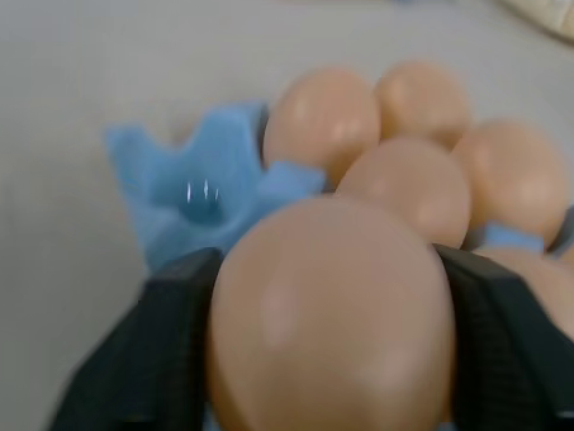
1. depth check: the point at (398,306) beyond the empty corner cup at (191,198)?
No
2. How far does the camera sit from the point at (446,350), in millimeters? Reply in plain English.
The point at (446,350) sits 75 millimeters from the camera.
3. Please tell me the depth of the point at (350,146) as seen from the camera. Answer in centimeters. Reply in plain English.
Seen from the camera, the point at (350,146) lies at a depth of 16.7 centimeters.
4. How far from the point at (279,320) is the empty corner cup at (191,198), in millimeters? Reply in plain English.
In the real scene, the empty corner cup at (191,198) and the point at (279,320) are separated by 112 millimeters, point to point.
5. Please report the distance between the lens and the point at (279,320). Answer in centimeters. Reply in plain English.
The point at (279,320) sits 7.0 centimeters from the camera.
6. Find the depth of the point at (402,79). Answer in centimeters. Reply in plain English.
In this image, the depth of the point at (402,79) is roughly 19.3 centimeters.
